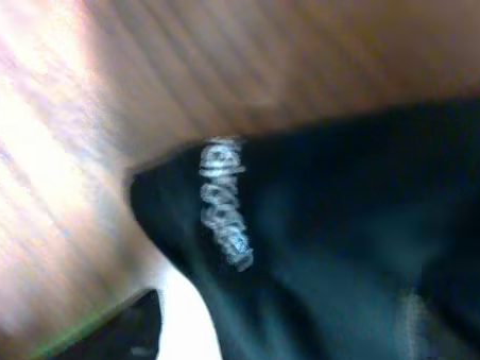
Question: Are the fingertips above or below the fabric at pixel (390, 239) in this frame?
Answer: Below

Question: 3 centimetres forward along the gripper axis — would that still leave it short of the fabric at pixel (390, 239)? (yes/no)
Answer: No

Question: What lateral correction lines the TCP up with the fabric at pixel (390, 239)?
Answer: Right: 3.1 centimetres

